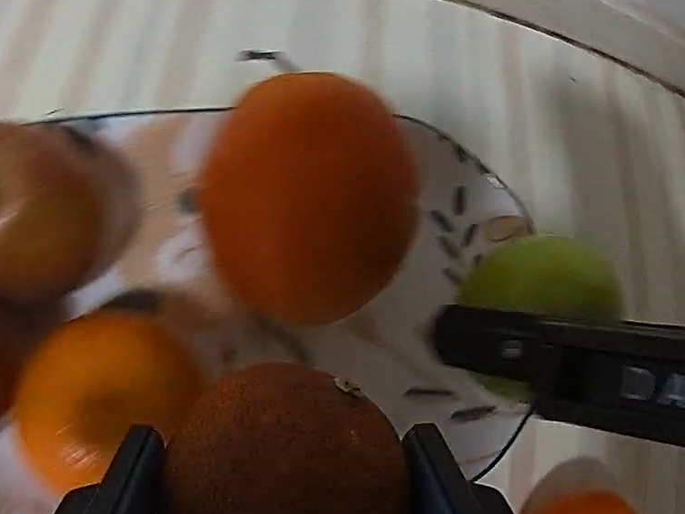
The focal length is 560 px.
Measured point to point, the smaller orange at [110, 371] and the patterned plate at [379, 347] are eleven centimetres apart.
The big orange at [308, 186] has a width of seven centimetres.
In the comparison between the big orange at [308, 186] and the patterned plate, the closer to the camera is the big orange.
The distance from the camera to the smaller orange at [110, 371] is sixteen centimetres.
